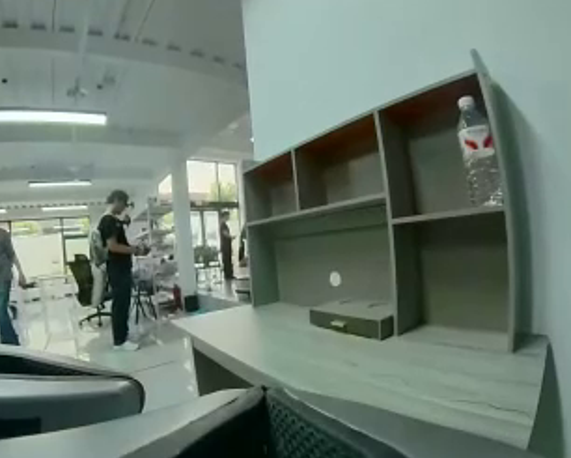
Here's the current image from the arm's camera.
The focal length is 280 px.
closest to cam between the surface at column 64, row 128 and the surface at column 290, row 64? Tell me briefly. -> Going with the surface at column 290, row 64.
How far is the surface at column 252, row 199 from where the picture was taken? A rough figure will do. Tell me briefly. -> That's 4 feet.
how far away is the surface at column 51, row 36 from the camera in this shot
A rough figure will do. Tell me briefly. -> It's roughly 5 feet from the lens.
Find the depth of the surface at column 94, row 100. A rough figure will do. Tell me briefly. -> About 9 feet from the camera.
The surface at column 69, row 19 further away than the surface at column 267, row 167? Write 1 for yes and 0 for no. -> 1
